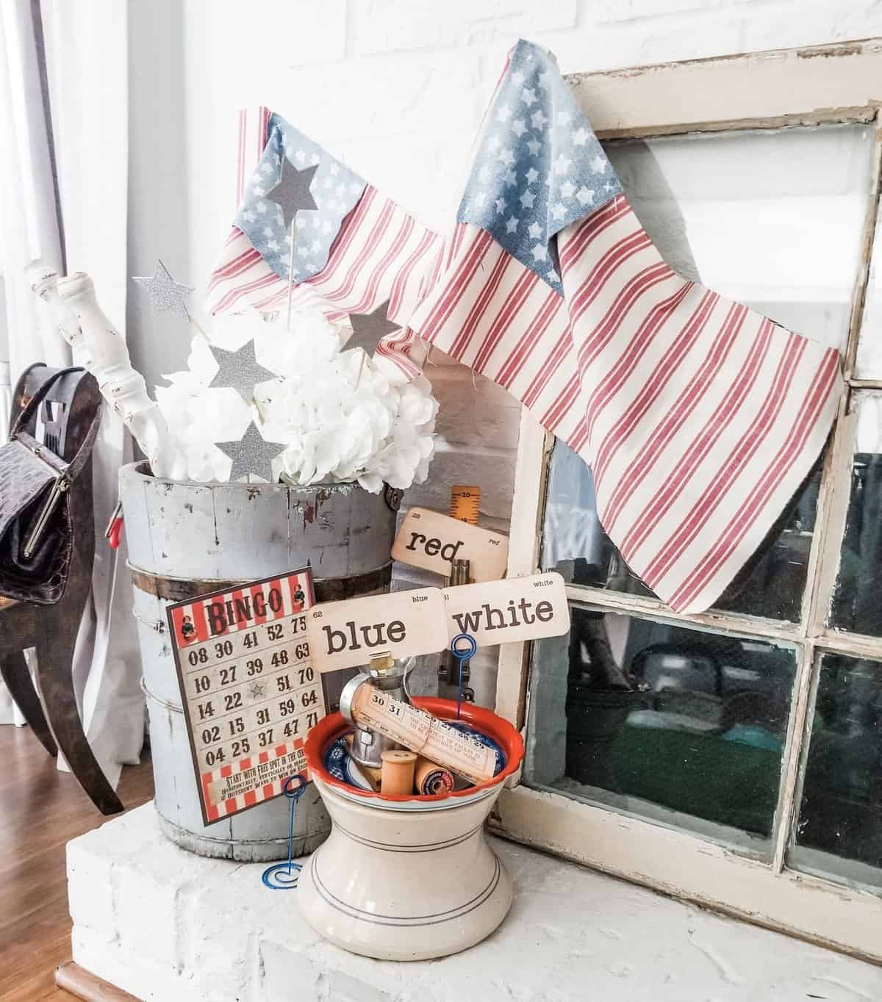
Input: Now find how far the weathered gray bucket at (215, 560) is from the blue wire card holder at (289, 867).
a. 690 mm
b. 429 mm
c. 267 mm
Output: c
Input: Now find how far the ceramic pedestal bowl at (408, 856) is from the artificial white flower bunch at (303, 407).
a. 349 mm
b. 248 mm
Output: a
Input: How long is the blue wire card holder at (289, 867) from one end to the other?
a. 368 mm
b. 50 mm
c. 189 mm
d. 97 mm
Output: d
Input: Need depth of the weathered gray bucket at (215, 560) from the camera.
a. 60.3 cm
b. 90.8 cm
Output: b
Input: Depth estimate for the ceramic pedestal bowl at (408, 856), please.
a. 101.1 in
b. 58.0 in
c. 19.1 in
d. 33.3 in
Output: d
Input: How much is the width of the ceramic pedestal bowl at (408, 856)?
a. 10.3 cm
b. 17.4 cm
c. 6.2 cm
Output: b
